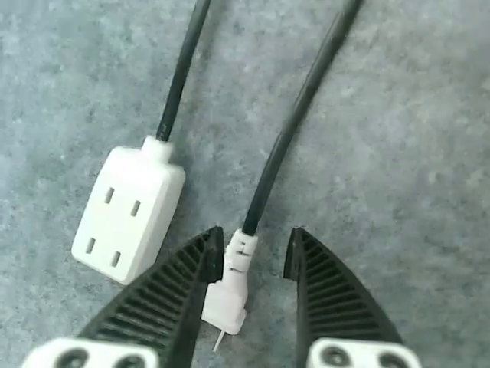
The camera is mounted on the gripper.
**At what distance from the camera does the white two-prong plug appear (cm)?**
13.4 centimetres

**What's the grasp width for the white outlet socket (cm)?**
3.3 centimetres

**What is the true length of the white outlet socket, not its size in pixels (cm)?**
5.6 centimetres

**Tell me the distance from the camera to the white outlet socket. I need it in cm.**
13.3 centimetres

